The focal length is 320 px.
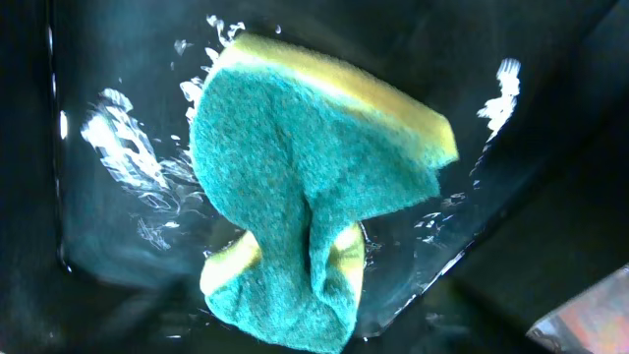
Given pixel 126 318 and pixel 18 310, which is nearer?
pixel 126 318

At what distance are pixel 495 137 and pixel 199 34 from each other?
0.105 meters

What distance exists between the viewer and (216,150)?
81 millimetres

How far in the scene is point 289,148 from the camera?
79 millimetres

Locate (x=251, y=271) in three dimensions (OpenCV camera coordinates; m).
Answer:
(-0.023, 0.034, 0.115)

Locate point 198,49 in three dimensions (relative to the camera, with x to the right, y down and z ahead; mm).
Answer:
(-36, -39, 96)

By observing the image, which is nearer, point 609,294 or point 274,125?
point 274,125

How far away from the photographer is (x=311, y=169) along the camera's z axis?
3.23 inches

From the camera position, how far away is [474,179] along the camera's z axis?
12.5 centimetres

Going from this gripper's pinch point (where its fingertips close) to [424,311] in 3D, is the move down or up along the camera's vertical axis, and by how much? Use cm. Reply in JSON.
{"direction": "down", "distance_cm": 3.6}

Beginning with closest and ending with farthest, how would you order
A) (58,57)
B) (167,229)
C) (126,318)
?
(126,318) < (58,57) < (167,229)

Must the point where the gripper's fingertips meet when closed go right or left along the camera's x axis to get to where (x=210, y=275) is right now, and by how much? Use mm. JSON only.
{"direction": "left", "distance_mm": 42}

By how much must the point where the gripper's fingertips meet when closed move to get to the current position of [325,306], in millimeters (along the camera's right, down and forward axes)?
(5, 15, 27)

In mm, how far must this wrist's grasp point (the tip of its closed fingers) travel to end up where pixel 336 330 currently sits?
48

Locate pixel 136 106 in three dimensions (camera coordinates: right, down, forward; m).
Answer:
(-0.060, -0.024, 0.106)

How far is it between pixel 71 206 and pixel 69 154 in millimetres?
26

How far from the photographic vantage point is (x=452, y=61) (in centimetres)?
9.9

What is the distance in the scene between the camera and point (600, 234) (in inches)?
4.09

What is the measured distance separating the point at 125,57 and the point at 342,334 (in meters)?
0.129

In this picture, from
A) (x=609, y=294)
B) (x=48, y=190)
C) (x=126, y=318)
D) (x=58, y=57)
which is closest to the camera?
(x=126, y=318)

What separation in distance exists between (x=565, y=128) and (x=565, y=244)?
4.1 centimetres

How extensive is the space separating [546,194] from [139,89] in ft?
0.502

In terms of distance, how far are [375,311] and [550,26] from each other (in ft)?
0.487

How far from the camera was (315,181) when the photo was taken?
8.4 centimetres

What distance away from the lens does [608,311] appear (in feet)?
0.582

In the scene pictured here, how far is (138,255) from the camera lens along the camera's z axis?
0.148 metres

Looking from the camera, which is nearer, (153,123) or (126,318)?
(126,318)
